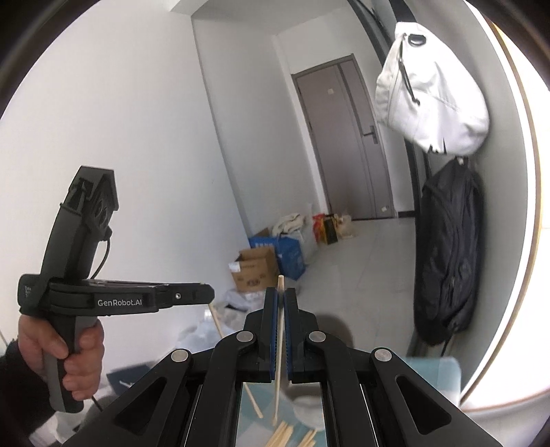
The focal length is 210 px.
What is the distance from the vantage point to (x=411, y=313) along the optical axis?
0.881 meters

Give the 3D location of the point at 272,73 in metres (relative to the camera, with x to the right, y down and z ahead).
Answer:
(-0.103, -1.862, 1.860)

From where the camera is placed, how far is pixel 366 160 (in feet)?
7.061

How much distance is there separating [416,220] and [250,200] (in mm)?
1163

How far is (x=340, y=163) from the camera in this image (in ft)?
7.646

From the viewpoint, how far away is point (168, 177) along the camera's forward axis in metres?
1.012

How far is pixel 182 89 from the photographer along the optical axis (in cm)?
101.3

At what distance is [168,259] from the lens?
39.89 inches

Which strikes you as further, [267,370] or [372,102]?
[372,102]

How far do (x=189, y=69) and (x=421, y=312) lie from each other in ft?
5.904

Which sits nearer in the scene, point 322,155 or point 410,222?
point 410,222

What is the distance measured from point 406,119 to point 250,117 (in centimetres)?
162.5

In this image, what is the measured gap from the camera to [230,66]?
1.357 metres

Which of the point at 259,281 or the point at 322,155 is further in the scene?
the point at 322,155

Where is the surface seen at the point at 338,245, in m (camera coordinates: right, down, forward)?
(0.526, 0.064, 1.942)

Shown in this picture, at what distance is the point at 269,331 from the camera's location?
0.081 metres

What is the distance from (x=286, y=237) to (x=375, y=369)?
5.026 ft
